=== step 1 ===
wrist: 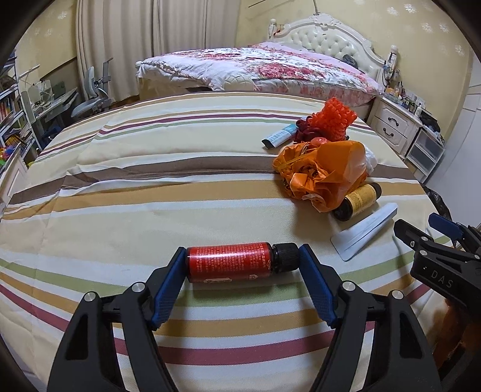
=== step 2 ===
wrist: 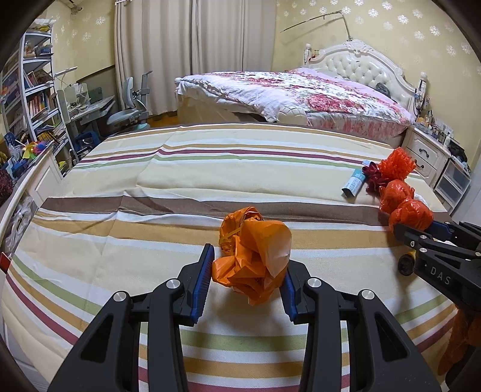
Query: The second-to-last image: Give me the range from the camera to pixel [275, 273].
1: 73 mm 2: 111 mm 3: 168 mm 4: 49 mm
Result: 2
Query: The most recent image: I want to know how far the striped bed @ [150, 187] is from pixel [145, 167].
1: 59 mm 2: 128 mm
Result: 1
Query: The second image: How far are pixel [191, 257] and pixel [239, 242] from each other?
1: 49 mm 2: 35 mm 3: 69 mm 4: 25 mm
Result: 3
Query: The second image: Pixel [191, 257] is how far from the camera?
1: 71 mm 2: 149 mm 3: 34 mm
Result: 2
